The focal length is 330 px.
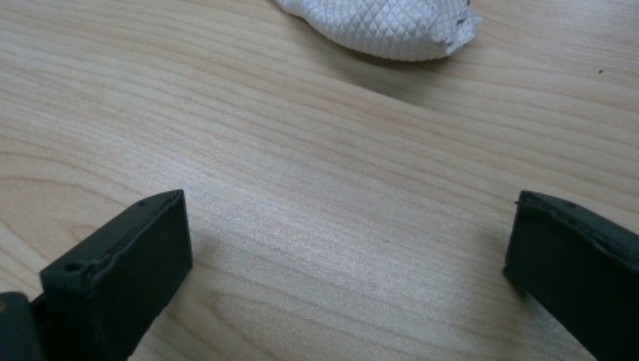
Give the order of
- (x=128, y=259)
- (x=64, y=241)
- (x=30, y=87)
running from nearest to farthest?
(x=128, y=259) → (x=64, y=241) → (x=30, y=87)

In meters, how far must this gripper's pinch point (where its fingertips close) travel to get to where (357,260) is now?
0.024

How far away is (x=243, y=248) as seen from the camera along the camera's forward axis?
0.097 metres

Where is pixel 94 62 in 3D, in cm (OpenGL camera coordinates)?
(-9.1, 4.8, -13.2)

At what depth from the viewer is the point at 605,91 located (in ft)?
0.402

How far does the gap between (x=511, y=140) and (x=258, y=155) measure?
0.088 m

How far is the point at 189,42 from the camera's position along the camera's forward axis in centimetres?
13.6

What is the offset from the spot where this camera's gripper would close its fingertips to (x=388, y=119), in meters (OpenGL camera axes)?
(0.016, 0.028, -0.005)

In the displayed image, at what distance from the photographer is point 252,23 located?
141 millimetres

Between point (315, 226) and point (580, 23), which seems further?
point (580, 23)

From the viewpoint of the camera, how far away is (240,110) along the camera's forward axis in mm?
120

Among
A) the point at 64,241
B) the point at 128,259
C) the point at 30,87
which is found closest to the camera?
the point at 128,259

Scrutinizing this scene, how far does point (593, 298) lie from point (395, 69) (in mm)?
96

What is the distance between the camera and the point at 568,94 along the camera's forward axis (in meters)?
0.122

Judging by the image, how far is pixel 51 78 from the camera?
129 mm

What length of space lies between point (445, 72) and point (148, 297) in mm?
123

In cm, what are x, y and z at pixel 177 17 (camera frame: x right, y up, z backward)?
(-6.3, 7.2, -14.4)

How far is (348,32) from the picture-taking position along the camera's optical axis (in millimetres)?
116

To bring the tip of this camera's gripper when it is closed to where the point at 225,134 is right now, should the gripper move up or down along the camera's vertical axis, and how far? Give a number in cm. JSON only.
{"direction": "up", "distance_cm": 2.3}

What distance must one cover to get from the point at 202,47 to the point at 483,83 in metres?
0.113

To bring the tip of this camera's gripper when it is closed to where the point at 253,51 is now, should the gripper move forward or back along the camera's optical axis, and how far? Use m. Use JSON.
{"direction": "forward", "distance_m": 0.021}

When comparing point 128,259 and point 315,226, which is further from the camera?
point 315,226

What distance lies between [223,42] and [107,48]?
4.8 centimetres

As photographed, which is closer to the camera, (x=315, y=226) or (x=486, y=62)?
(x=315, y=226)

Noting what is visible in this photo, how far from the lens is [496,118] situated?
117 millimetres

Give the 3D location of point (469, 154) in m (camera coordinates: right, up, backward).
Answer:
(0.051, 0.009, -0.111)
